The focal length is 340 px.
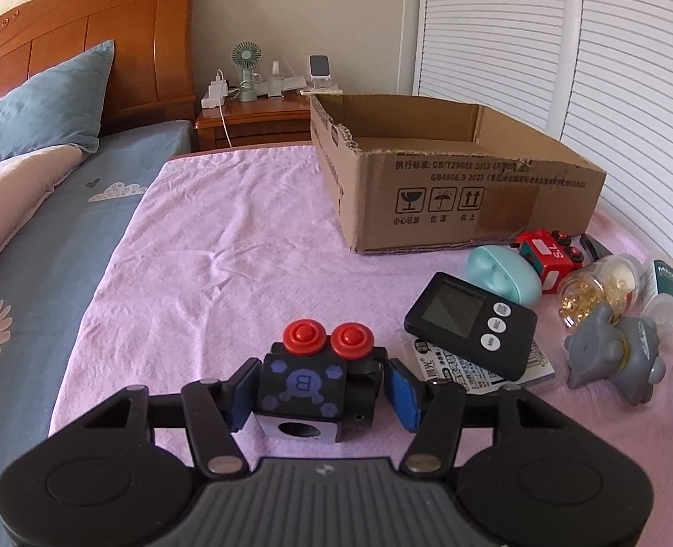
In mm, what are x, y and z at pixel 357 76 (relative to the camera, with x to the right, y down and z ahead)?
(89, -774, 1162)

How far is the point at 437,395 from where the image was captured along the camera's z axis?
8.8 centimetres

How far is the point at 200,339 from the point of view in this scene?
17.5cm

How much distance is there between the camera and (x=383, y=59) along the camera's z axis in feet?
3.72

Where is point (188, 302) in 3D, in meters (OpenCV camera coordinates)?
(-0.092, 0.018, 0.196)

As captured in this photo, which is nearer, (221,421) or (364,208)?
(221,421)

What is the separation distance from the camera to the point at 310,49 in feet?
3.45

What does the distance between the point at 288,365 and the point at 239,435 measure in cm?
4.4

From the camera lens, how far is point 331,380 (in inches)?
4.85

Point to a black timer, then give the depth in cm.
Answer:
(468, 324), 16.4 cm

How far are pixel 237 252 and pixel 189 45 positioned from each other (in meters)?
0.97

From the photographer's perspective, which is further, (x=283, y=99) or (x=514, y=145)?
(x=283, y=99)

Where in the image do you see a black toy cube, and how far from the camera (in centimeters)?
(300, 384), 12.2 centimeters

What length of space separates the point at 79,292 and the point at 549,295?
0.47 m

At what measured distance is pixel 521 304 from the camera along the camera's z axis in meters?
0.18

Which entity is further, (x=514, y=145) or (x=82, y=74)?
(x=82, y=74)

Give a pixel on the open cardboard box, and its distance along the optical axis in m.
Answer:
[464,198], 0.220 m

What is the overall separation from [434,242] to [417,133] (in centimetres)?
25.7

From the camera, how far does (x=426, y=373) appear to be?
0.15m

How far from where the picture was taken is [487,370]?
148 mm
